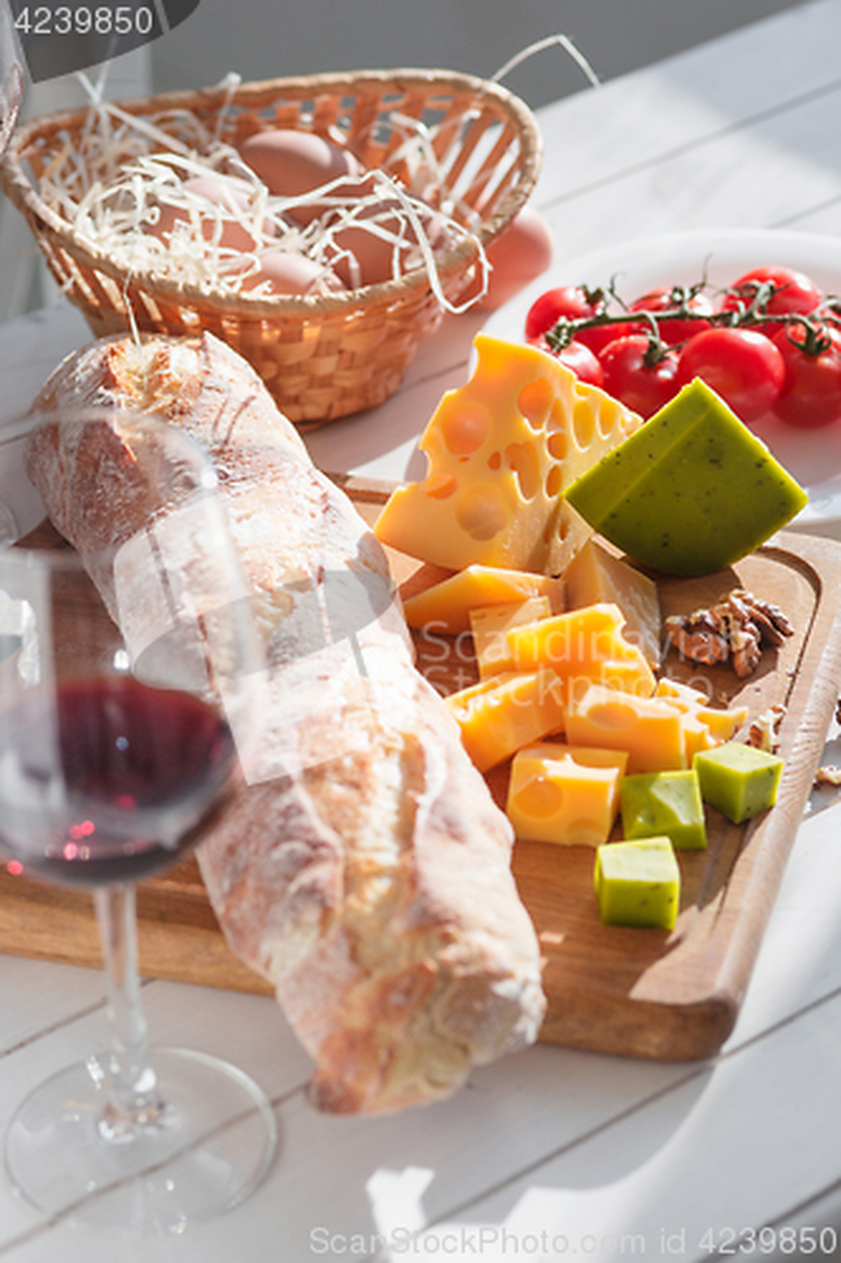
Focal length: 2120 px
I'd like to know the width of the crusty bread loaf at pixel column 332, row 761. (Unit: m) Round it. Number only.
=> 0.08
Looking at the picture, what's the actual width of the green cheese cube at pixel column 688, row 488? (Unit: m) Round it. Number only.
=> 0.08
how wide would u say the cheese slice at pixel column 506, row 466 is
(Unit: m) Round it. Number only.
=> 0.08
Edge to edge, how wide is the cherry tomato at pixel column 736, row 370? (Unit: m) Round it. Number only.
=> 0.03
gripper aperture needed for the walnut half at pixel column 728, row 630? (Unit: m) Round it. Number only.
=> 0.03
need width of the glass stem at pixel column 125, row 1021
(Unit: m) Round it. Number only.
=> 0.01
